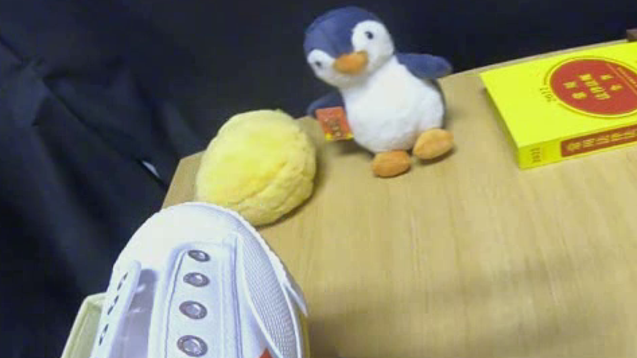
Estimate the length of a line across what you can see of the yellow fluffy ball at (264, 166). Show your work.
Physical span ≈ 14.0 cm
Edges: (211, 143), (313, 188)
Apparent span = √((313 − 211)² + (188 − 143)²) = 111 px
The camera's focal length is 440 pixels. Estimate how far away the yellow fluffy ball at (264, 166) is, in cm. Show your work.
Distance from the camera = focal length × physical span ÷ apparent span = 440 × 14.0 ÷ 111 = 55.5 cm
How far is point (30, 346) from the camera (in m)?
0.850
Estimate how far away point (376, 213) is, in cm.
50.2
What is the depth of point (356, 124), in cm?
51.2
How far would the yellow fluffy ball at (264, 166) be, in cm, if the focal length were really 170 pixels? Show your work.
Distance from the camera = focal length × physical span ÷ apparent span = 170 × 14.0 ÷ 111 = 21.4 cm
